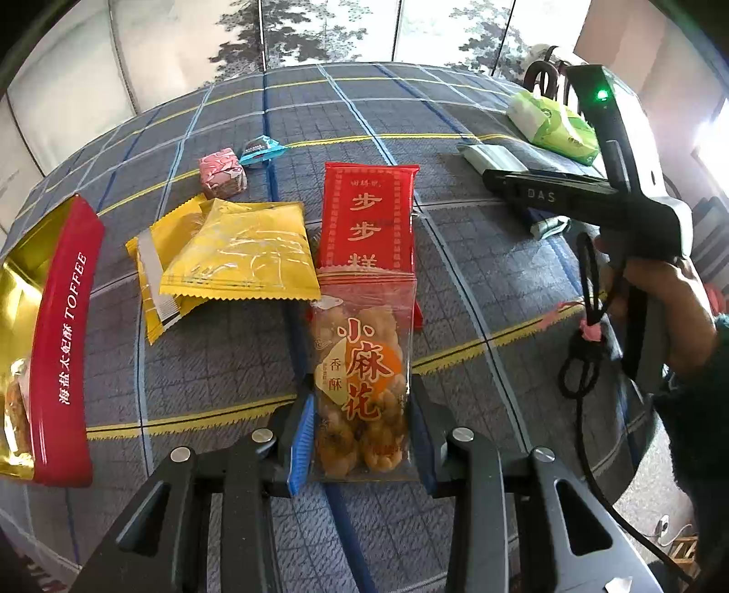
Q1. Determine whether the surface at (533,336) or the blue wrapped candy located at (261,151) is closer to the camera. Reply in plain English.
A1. Looking at the surface at (533,336) and the blue wrapped candy located at (261,151), what sits nearer the lens is the surface at (533,336).

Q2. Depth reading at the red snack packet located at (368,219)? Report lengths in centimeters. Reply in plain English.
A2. The image puts the red snack packet located at (368,219) at a depth of 15.1 cm.

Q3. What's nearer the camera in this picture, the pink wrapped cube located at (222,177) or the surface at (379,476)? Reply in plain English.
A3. Of the two, the pink wrapped cube located at (222,177) and the surface at (379,476), the one nearest the camera is the surface at (379,476).

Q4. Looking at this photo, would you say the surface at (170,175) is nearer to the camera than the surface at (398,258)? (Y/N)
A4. N

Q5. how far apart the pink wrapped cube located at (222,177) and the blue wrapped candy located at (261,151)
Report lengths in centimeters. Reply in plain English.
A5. The distance separating the pink wrapped cube located at (222,177) and the blue wrapped candy located at (261,151) is roughly 3.9 cm.

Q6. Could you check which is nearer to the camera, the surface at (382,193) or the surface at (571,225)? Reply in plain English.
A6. Of the surface at (571,225) and the surface at (382,193), the one nearer the lens is the surface at (382,193).

